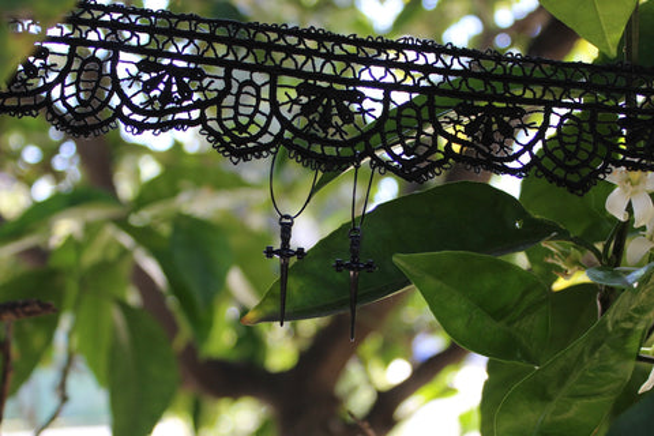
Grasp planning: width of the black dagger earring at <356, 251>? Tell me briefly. It's about 0.9 centimetres across.
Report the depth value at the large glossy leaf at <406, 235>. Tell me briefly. Depth: 30.2 centimetres.
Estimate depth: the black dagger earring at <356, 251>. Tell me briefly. 27.3 centimetres from the camera.
